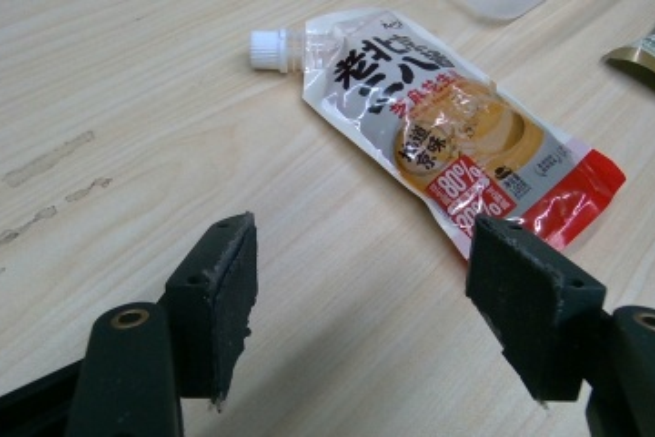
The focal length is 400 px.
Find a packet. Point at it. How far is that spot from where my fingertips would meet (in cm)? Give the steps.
Where the fingertips would meet: at (363, 244), depth ≈ 11.4 cm
Packet: at (450, 135), depth ≈ 17.0 cm
Forward = object depth − fingertip depth = 17.0 − 11.4 = 5.6 cm
Right of the fingertips ≈ 4.2 cm
Down from the fingertips ≈ -4.3 cm
Distance = √(forward² + right² + down²) = √(5.6² + 4.2² + (-4.3)²) = 8.2 cm
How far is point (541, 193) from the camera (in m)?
0.162
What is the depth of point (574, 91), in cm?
21.5
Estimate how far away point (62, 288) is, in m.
0.145
